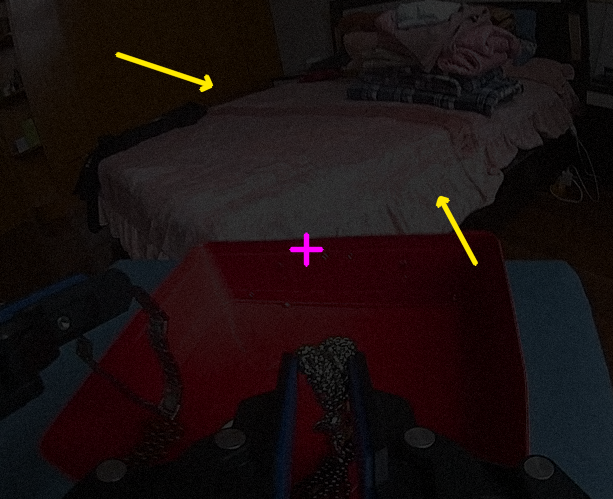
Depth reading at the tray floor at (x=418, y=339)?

About 0.28 meters

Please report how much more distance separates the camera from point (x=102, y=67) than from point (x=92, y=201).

About 0.81 meters

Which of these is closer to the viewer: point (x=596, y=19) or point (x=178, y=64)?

Point (x=596, y=19)

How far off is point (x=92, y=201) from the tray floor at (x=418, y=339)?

About 1.89 meters

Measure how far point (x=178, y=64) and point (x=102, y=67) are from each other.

About 0.68 meters

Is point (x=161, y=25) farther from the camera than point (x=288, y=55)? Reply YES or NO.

NO

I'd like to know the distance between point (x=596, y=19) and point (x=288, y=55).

About 2.75 meters

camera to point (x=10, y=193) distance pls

About 2.71 meters

